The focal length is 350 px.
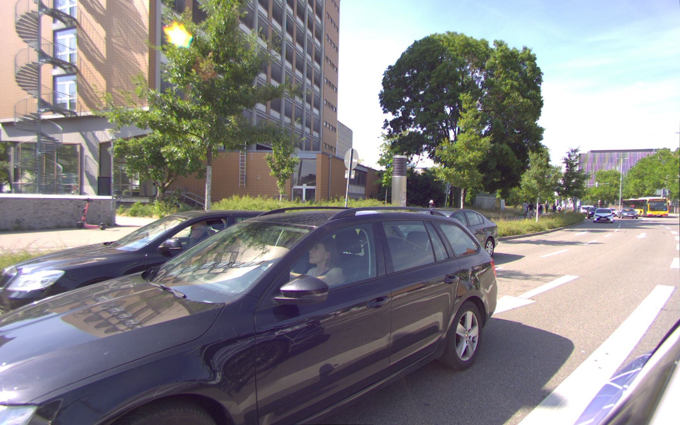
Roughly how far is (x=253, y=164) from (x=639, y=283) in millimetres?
25397

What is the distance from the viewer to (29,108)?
30.3 metres

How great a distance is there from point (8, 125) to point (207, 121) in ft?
121

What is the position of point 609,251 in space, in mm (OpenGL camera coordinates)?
(9419, -1415, -12083)

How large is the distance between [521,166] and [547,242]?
23.9 m

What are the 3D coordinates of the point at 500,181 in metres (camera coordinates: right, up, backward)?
(18.07, 2.86, -38.56)

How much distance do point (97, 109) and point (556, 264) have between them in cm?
1131

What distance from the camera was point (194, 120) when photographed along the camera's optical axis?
6.96 meters

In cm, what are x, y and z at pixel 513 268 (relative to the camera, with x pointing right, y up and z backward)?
(434, -141, -858)

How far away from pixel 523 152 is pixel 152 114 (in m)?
36.6

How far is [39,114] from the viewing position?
2703cm

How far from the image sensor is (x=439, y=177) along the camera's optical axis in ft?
52.8

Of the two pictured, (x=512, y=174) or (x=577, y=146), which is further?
(x=512, y=174)

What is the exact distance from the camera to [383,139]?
7826cm

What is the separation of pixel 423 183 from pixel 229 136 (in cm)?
3991

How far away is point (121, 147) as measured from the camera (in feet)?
77.0

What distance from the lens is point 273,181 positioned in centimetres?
2804

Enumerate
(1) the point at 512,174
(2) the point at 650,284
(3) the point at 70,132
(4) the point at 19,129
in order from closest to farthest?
(2) the point at 650,284 < (4) the point at 19,129 < (3) the point at 70,132 < (1) the point at 512,174

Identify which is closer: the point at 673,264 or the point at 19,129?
the point at 673,264

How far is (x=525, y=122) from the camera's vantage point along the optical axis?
30927 millimetres

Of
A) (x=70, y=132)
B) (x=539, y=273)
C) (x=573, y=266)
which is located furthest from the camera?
(x=70, y=132)

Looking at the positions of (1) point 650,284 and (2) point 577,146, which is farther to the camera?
(2) point 577,146

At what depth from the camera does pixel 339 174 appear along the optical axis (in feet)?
100
